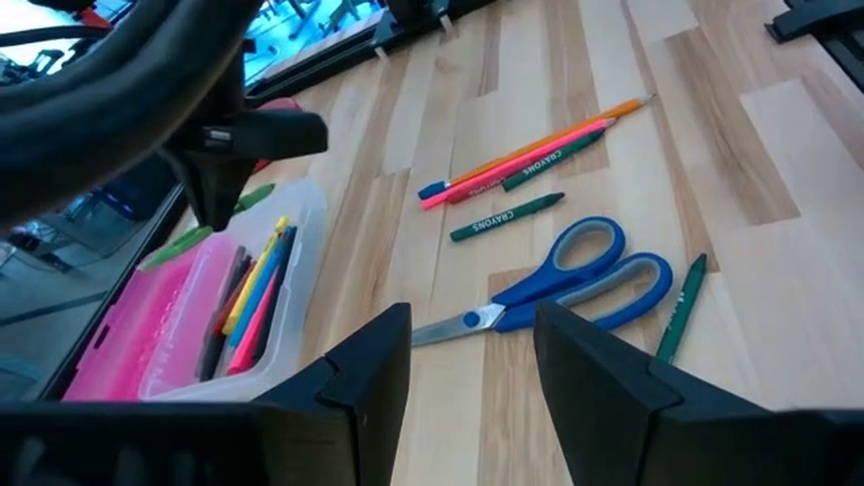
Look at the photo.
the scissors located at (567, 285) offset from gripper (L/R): right 69mm
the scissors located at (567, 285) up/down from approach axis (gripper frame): down 55mm
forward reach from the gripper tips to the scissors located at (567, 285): 142mm
